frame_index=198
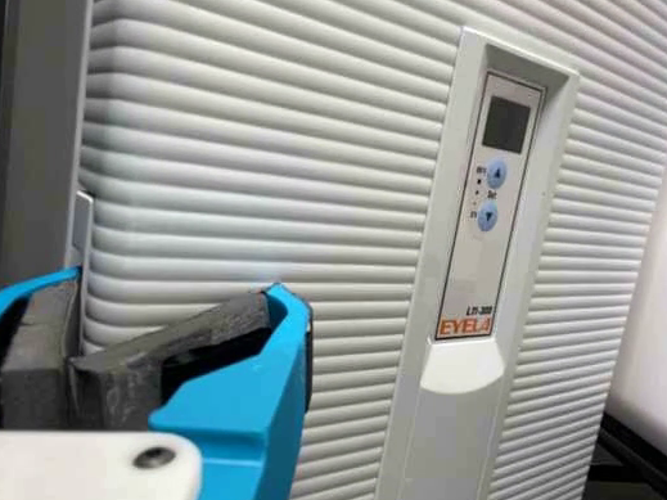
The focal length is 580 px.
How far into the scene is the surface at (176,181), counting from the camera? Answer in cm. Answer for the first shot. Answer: Approx. 16.5 centimetres.
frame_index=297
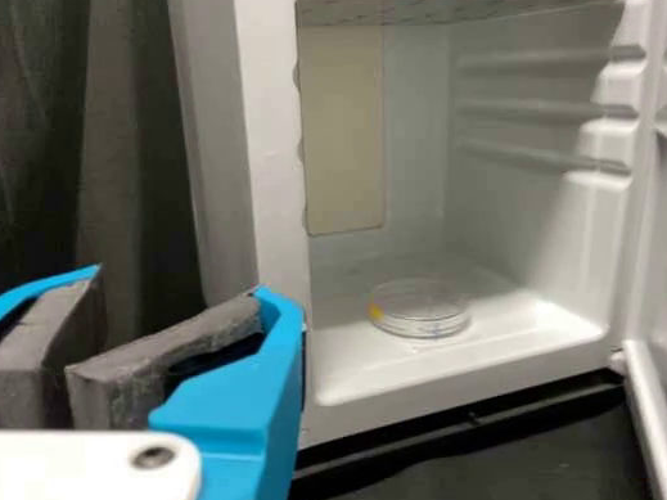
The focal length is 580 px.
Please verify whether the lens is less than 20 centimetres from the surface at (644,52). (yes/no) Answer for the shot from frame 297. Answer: No.
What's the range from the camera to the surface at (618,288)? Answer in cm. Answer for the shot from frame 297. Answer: Approx. 36.7 centimetres.
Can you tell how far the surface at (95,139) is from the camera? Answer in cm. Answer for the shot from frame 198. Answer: Approx. 16.1 centimetres.
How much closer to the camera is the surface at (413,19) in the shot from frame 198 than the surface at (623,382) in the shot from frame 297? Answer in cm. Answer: 19.1 centimetres.
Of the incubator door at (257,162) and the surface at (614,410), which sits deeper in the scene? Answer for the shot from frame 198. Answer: The surface at (614,410).
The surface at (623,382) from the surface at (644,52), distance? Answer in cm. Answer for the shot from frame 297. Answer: Approx. 21.0 centimetres.
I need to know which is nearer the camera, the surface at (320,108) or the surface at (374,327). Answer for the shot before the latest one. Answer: The surface at (320,108).
